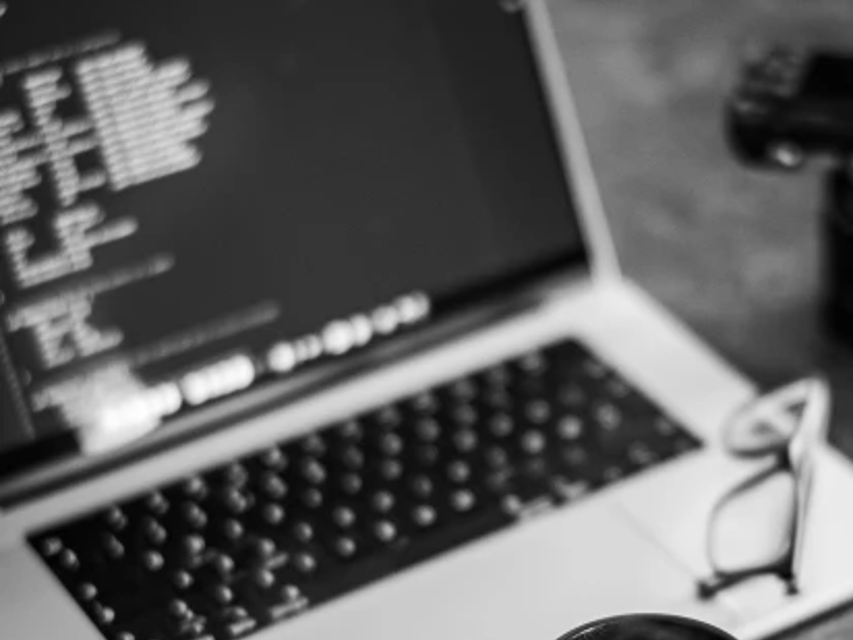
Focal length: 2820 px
camera range to the trackpad (inches): 39
